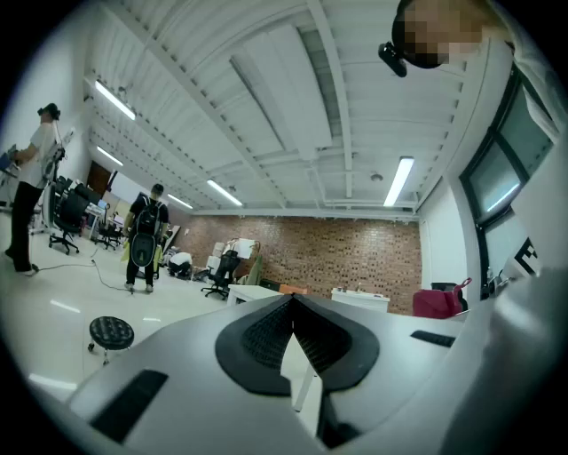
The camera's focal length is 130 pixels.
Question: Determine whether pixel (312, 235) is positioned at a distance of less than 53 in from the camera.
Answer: Nope

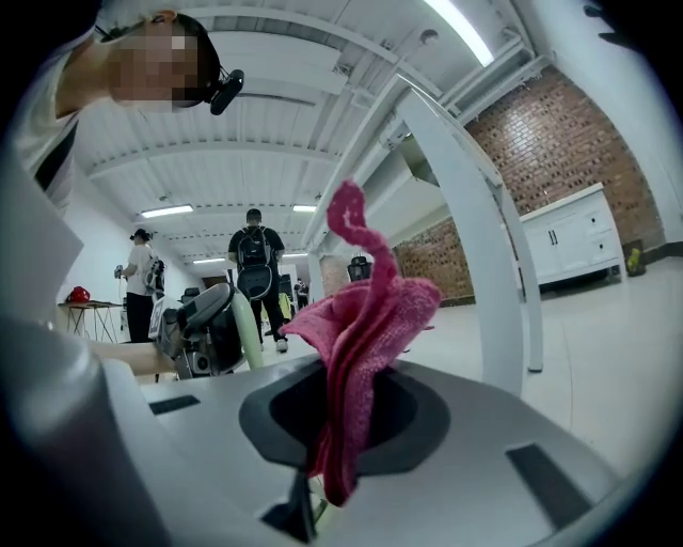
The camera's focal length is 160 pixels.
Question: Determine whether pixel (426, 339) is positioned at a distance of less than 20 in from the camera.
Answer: Nope

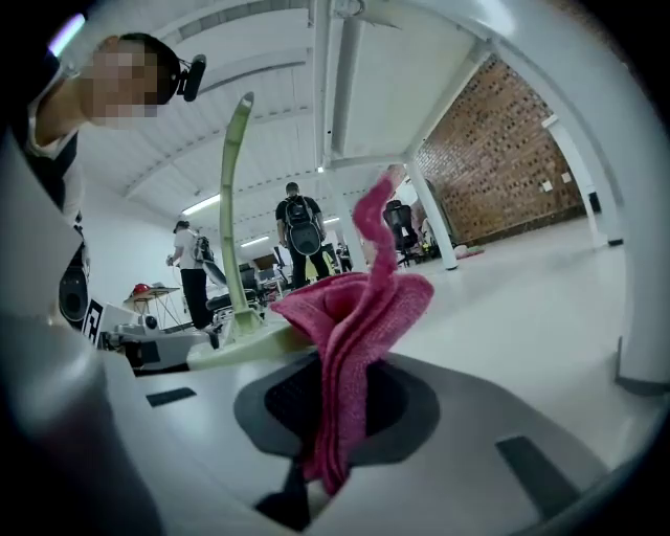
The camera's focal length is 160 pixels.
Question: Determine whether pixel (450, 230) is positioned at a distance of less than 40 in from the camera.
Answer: Nope

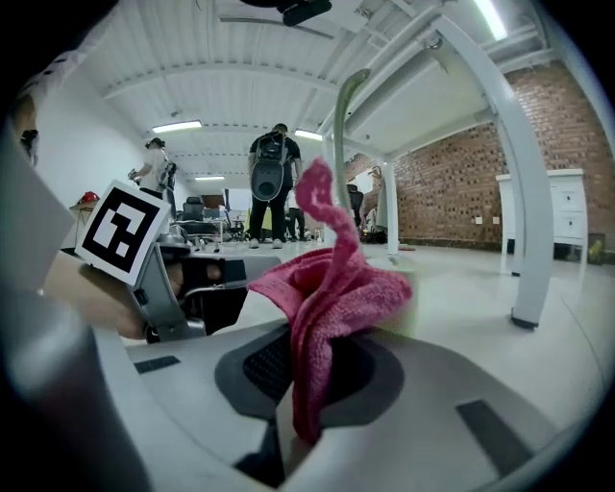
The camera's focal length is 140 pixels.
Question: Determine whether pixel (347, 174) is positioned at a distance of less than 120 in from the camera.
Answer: Nope

